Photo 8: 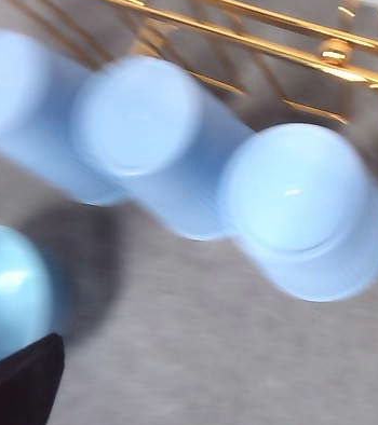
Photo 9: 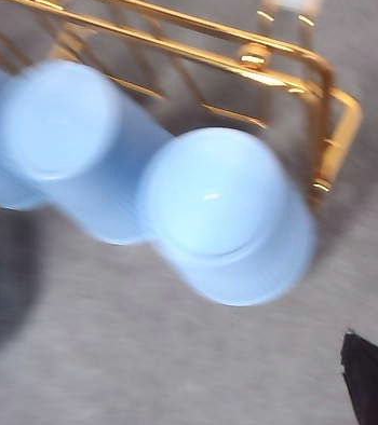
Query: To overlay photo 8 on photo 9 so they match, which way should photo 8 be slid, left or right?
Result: left
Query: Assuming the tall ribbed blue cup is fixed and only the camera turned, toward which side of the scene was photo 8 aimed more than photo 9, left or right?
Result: left
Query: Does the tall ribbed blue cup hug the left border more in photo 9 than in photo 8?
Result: yes
